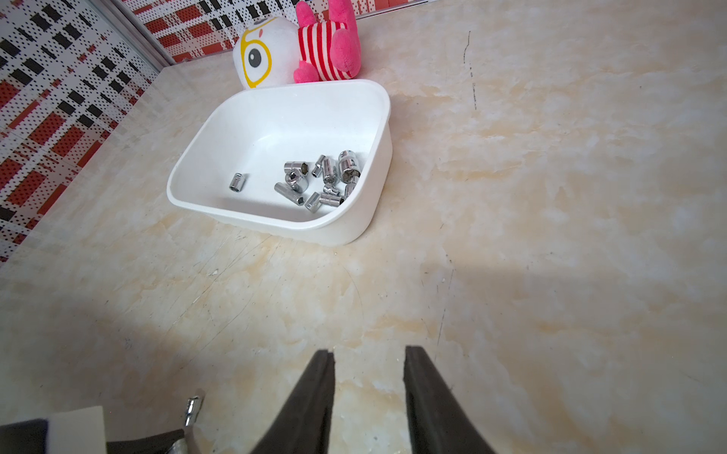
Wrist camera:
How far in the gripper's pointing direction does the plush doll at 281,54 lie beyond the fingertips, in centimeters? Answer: About 34.6 centimeters.
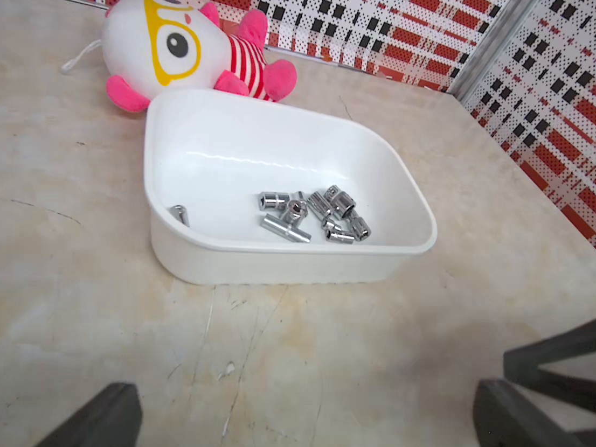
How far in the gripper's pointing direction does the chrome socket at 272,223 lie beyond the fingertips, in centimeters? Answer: About 22.1 centimeters.
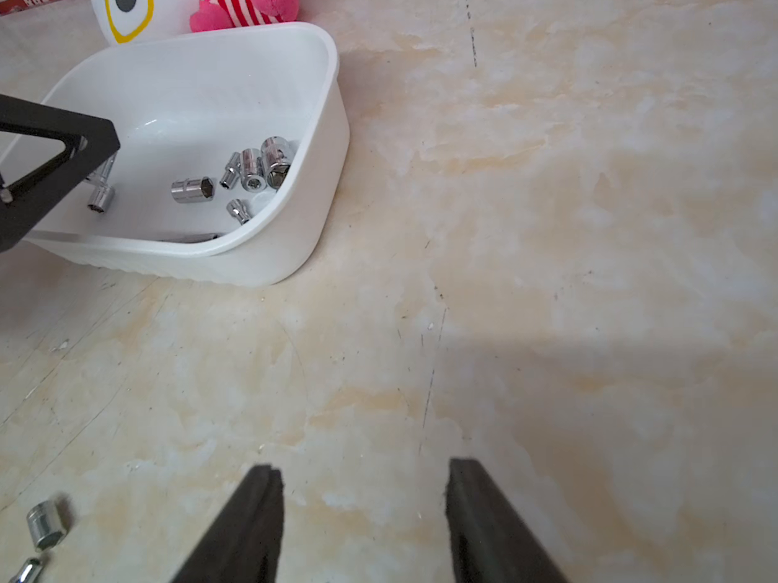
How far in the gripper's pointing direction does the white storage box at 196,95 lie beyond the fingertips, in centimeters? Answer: About 29.6 centimeters.
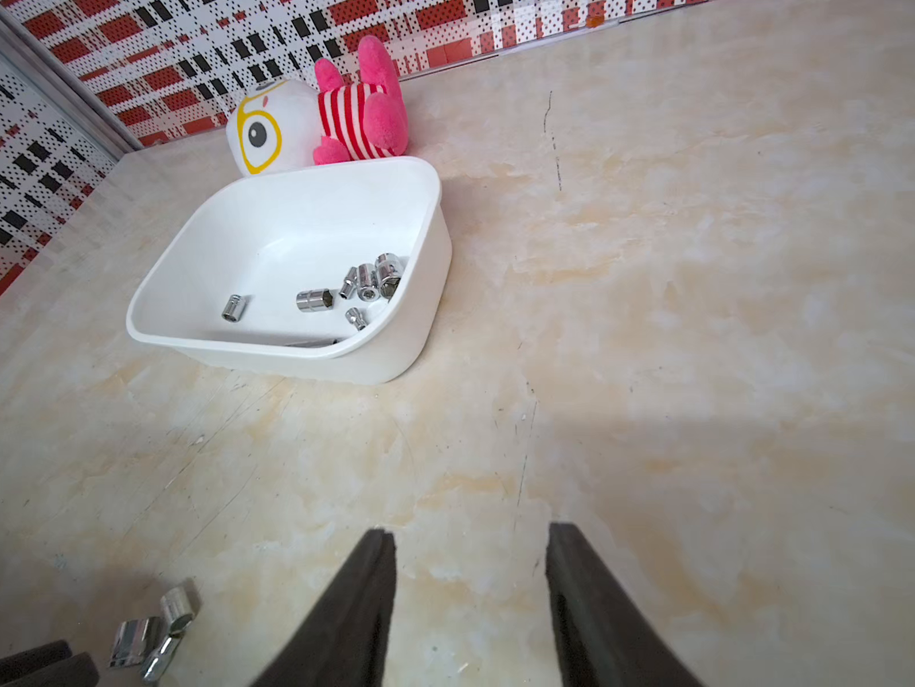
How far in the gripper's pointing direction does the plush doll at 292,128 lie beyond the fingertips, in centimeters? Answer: About 36.1 centimeters.
